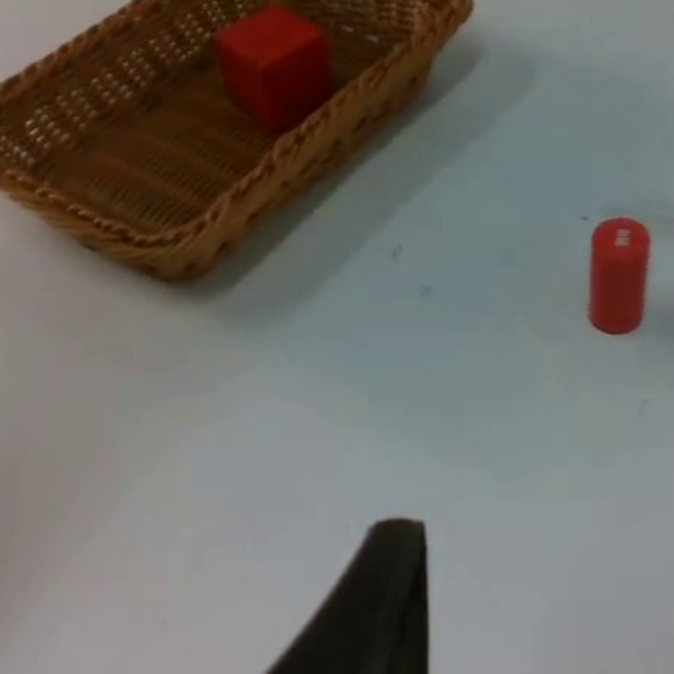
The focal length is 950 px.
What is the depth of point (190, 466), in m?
0.461
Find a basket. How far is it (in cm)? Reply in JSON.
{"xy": [118, 138], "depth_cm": 61.1}
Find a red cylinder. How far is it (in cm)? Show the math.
Location: (621, 243)
Opposite edges: (590, 274), (646, 277)
Size in pixels = √((646 − 590)² + (277 − 274)²) = 56 px
Physical size ≈ 2.8 cm
Distance = focal length × physical size / size in pixels = 950 × 2.8 / 56 = 47.5 cm
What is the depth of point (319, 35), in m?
0.580
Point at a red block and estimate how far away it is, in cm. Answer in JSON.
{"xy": [274, 63], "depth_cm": 56.5}
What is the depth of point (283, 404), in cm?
48.2
